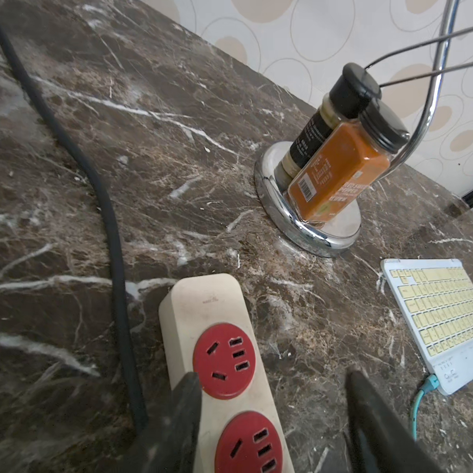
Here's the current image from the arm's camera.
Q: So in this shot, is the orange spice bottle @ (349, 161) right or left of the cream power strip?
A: right
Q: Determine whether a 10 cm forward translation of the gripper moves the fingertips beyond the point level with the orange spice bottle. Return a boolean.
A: false
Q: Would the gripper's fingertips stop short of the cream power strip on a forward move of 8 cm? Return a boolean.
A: false
